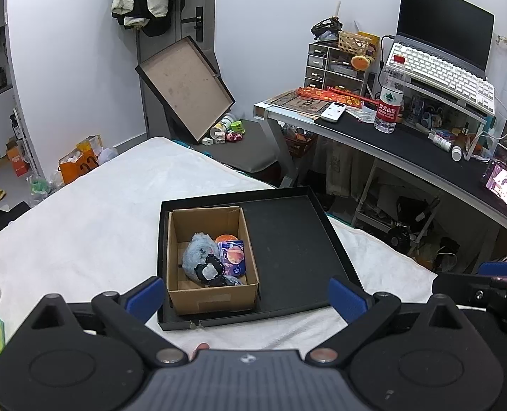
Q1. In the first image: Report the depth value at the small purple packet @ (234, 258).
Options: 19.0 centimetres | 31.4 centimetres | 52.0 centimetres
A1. 52.0 centimetres

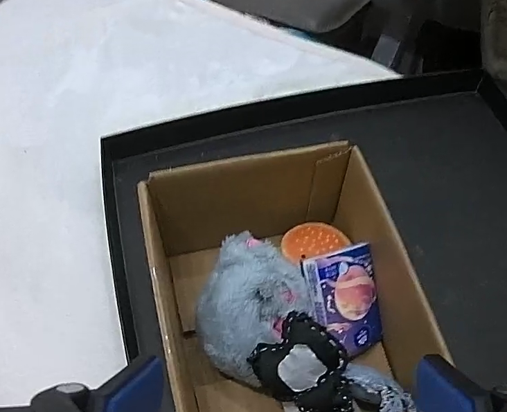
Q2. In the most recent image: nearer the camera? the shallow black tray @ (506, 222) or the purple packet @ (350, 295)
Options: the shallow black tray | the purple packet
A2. the purple packet

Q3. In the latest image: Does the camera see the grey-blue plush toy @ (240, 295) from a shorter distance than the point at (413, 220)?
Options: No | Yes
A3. Yes

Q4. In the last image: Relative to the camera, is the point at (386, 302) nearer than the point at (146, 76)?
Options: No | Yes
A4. Yes

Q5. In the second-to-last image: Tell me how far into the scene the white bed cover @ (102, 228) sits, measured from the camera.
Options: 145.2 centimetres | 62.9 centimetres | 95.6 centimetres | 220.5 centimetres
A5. 62.9 centimetres

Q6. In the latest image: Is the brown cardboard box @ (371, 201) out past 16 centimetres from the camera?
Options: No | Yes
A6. Yes

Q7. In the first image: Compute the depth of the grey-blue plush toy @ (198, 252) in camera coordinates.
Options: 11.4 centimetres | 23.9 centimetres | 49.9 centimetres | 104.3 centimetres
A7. 49.9 centimetres

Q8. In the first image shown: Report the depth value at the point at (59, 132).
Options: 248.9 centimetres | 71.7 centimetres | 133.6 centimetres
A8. 133.6 centimetres

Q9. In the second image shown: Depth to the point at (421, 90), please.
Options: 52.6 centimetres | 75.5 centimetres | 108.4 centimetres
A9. 52.6 centimetres

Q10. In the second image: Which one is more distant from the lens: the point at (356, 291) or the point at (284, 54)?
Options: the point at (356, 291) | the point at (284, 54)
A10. the point at (284, 54)

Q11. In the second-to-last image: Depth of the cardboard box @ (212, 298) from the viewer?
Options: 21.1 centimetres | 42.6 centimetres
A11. 42.6 centimetres

